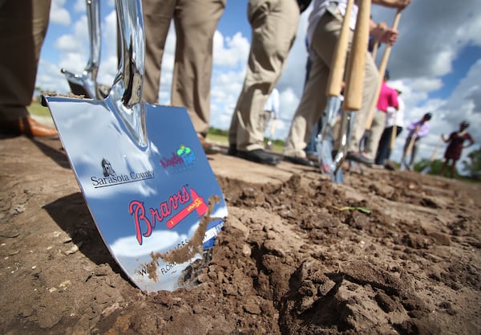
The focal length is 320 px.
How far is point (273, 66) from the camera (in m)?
1.850
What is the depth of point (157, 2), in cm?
149.8
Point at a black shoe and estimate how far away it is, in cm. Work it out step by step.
Pixel: (259, 157)
Opposite edges: (237, 153), (278, 161)
Apparent span = sqrt((278 - 237)^2 + (161 - 153)^2) = 42 px
Physical span ≈ 25.4 cm
Distance = focal length * physical span / apparent span = 320 * 25.4 / 42 = 193.5 cm
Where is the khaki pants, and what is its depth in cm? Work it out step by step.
Pixel: (319, 89)
Opposite edges: (303, 157), (340, 15)
Apparent span = sqrt((340 - 303)^2 + (157 - 15)^2) = 147 px
Physical span ≈ 102.7 cm
Distance = focal length * physical span / apparent span = 320 * 102.7 / 147 = 223.6 cm
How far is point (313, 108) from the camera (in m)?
2.319
